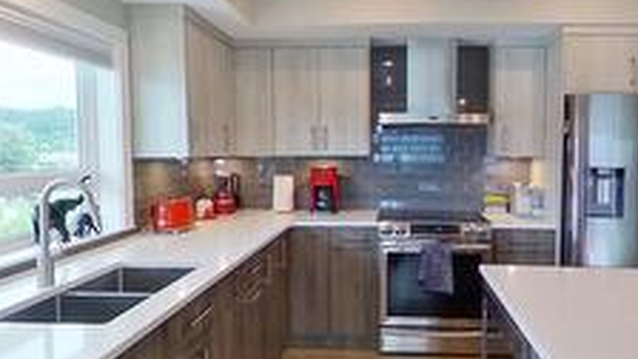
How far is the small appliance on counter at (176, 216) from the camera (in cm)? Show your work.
Edge pixels: (150, 214), (195, 214)
Actual span ≈ 27.0 cm
Span in the image = 195 − 150 = 45 px
Focal length ≈ 530 px
Depth = focal length × actual span ÷ span in the image = 530 × 27.0 ÷ 45 = 318.0 cm
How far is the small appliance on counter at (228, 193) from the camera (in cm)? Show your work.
Edge pixels: (226, 175), (229, 214)
Actual span ≈ 29.9 cm
Span in the image = √((229 − 226)² + (214 − 175)²) = 39 px
Depth = focal length × actual span ÷ span in the image = 530 × 29.9 ÷ 39 = 406.3 cm
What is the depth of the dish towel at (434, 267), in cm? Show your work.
Edge pixels: (436, 240), (436, 294)
Actual span ≈ 34.4 cm
Span in the image = 294 − 240 = 54 px
Depth = focal length × actual span ÷ span in the image = 530 × 34.4 ÷ 54 = 337.6 cm
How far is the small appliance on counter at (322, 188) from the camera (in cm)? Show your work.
Edge pixels: (323, 163), (325, 212)
Actual span ≈ 37.8 cm
Span in the image = √((325 − 323)² + (212 − 163)²) = 49 px
Depth = focal length × actual span ÷ span in the image = 530 × 37.8 ÷ 49 = 408.9 cm
